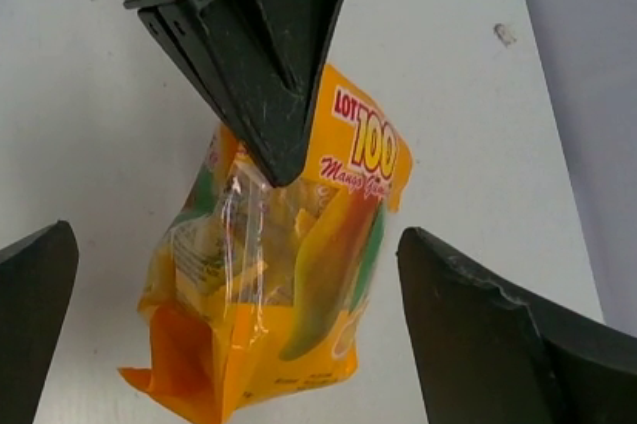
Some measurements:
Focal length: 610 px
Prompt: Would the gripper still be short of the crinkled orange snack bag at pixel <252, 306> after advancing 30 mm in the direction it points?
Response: nope

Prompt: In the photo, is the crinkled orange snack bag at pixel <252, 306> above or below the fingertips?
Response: below

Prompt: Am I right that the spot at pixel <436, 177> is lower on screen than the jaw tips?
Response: nope

